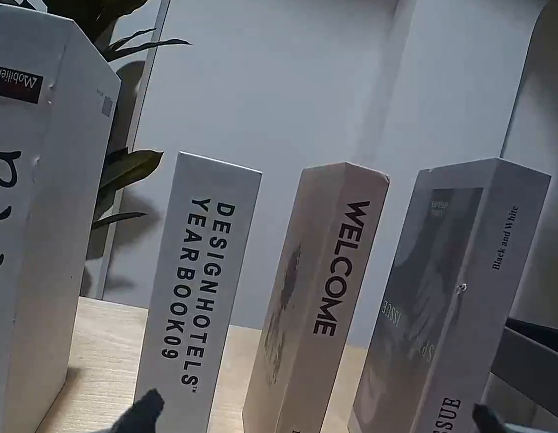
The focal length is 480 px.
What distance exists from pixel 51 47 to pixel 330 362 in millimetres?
231

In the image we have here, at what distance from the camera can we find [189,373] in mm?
275

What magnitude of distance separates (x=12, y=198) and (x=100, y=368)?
27.8 centimetres

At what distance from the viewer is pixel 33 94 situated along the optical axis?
0.246 m

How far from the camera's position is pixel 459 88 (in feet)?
5.674

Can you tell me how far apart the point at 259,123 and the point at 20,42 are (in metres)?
1.573

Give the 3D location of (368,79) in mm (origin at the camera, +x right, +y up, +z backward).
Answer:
(333, 525, -1853)

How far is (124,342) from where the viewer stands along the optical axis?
1.824ft

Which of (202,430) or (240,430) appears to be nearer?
(202,430)

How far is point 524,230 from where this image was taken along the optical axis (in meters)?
0.294

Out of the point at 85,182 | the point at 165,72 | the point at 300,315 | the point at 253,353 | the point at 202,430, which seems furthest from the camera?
the point at 165,72

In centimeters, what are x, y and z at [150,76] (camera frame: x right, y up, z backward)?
(-44.0, 48.2, -171.6)

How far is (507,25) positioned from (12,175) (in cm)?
192.7

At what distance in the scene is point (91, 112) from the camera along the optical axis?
0.332 metres

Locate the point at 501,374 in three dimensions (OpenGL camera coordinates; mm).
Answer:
(271, -187, -540)

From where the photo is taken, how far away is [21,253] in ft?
0.820

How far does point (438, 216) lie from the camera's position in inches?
14.45

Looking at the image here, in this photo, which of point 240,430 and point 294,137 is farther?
point 294,137

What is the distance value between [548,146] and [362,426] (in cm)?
205.0

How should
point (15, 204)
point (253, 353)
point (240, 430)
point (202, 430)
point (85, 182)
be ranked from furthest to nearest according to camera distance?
1. point (253, 353)
2. point (240, 430)
3. point (85, 182)
4. point (202, 430)
5. point (15, 204)

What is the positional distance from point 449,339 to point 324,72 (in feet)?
5.395

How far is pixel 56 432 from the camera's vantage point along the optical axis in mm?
340

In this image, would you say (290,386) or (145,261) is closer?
(290,386)
